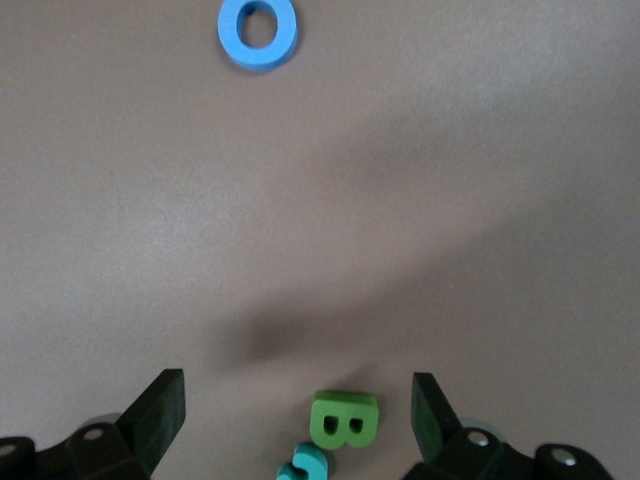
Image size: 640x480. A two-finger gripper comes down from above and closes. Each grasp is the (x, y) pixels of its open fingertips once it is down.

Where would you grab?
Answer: [[296, 413], [392, 412]]

